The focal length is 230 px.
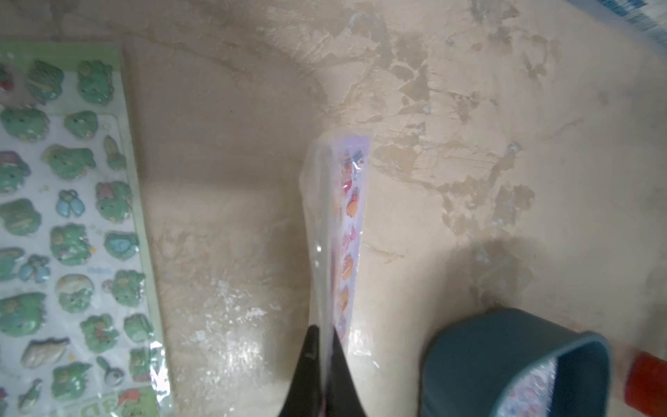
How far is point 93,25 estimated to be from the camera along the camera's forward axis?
112mm

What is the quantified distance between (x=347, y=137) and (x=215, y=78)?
88 mm

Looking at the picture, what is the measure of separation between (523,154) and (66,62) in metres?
0.345

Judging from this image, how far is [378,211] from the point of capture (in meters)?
0.180

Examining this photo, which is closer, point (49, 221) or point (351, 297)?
point (49, 221)

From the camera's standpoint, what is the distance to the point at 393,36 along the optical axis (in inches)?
6.64

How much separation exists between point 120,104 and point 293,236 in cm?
11.4

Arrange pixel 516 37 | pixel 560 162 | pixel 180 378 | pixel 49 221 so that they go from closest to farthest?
pixel 49 221
pixel 180 378
pixel 516 37
pixel 560 162

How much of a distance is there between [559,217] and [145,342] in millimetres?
399

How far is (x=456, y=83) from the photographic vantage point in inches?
7.62

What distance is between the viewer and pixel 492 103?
210 mm

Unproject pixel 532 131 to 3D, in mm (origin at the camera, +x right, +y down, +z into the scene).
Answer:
(211, -67, 233)

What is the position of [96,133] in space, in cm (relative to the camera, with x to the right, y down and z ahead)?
(-11.3, -3.2, 11.6)

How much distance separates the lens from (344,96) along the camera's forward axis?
0.161 m

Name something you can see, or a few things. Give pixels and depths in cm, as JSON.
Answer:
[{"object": "green sheet", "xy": [72, 216], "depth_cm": 11.6}]

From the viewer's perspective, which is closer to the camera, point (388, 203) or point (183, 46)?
point (183, 46)

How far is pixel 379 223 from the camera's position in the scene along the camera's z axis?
0.182 meters

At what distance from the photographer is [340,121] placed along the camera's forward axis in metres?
0.162
